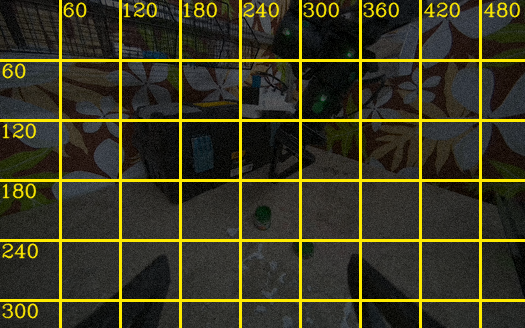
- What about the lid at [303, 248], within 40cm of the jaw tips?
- yes
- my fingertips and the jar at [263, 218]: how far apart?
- 25.7cm
